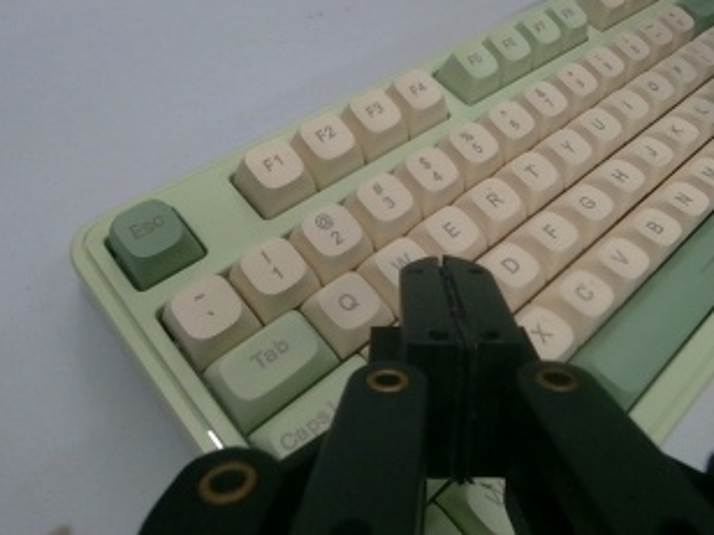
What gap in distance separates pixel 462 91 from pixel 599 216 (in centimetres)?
6.6

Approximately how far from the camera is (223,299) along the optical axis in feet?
0.40

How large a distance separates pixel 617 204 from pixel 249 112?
0.15m

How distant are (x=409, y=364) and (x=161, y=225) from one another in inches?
3.28

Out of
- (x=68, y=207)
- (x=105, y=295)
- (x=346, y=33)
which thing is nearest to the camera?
(x=105, y=295)

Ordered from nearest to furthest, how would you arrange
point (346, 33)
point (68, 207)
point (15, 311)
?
point (15, 311) → point (68, 207) → point (346, 33)

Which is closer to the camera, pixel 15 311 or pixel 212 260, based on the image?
pixel 212 260

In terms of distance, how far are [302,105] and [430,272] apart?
0.474 feet

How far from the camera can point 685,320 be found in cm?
13.3

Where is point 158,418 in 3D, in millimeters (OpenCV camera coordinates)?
(-55, 42, 142)

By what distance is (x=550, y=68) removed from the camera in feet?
0.63

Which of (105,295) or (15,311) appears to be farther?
(15,311)

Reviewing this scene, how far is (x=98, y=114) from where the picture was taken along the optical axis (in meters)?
0.21

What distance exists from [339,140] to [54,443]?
11.4 cm

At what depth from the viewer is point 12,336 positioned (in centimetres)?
15.3

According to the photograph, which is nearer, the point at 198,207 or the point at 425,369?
the point at 425,369

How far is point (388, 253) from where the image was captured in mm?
136

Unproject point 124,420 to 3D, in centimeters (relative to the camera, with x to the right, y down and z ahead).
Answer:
(-6.4, 4.2, 14.1)

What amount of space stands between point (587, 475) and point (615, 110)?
165 mm

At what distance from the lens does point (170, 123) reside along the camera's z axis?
0.21 m

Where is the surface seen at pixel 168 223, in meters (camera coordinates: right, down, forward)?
(-0.048, -0.011, 0.131)

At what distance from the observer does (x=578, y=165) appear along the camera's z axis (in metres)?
0.16

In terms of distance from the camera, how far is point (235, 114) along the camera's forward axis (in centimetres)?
21.2
